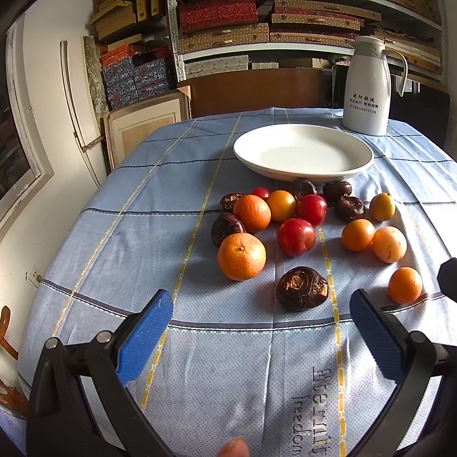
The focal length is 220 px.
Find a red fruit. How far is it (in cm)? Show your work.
Pixel: (296, 233)
Edges: (279, 246), (312, 226)
Size in the image = sqrt((312 - 279)^2 + (246 - 226)^2) = 39 px
Real size: about 4.0 cm
Distance = focal length * real size / size in the image = 220 * 4.0 / 39 = 22.6 cm
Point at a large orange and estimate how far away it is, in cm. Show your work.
Pixel: (241, 254)
Edges: (217, 260), (265, 252)
Size in the image = sqrt((265 - 217)^2 + (260 - 252)^2) = 49 px
Real size: about 4.7 cm
Distance = focal length * real size / size in the image = 220 * 4.7 / 49 = 21.1 cm
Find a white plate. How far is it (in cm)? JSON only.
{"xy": [282, 151], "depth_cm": 41.4}
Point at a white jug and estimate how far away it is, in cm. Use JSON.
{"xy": [368, 81], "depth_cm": 41.9}
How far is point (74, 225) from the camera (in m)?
0.29
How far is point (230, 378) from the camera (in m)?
0.14
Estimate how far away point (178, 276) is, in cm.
22.2
